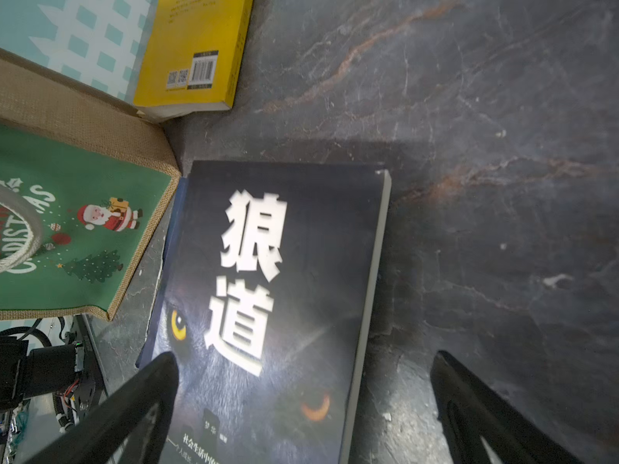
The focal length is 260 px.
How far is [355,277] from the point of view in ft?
0.389

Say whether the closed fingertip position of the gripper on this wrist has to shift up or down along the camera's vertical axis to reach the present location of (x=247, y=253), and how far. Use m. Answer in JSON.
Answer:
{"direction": "up", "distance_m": 0.036}

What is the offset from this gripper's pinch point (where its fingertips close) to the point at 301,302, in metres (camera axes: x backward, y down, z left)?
(-0.036, -0.015, 0.003)

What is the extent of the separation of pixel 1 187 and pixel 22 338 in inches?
11.58

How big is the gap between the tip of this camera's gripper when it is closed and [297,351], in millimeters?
34

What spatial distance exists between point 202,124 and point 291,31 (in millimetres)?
143

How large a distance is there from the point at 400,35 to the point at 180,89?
231mm

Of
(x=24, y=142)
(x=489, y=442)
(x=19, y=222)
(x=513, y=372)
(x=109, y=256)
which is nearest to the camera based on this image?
(x=489, y=442)

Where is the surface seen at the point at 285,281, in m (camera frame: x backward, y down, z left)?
(-0.139, 0.024, 0.013)

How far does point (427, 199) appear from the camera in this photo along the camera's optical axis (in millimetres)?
137

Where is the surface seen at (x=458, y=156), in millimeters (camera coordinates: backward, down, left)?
(-131, -36, -75)

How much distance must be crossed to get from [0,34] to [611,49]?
0.821 meters

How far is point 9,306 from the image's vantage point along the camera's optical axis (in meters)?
0.303

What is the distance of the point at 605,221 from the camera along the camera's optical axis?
0.098 m

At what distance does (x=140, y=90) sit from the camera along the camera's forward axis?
0.306 metres

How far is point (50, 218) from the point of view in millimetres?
274

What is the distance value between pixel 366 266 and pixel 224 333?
96 millimetres

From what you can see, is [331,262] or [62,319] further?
[62,319]

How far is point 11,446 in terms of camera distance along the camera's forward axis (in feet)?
1.996

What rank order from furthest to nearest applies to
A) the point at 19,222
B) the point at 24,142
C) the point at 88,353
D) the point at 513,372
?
the point at 88,353
the point at 19,222
the point at 24,142
the point at 513,372

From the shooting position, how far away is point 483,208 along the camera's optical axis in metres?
0.121

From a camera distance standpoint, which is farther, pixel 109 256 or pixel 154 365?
pixel 109 256

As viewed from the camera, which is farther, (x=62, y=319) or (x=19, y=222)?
(x=62, y=319)

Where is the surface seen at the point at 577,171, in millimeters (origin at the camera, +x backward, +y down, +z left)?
(-104, -22, -106)

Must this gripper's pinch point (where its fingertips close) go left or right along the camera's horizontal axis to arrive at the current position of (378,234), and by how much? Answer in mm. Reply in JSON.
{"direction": "right", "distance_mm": 32}

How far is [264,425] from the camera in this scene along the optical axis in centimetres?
13.5

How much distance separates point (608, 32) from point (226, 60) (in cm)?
27.1
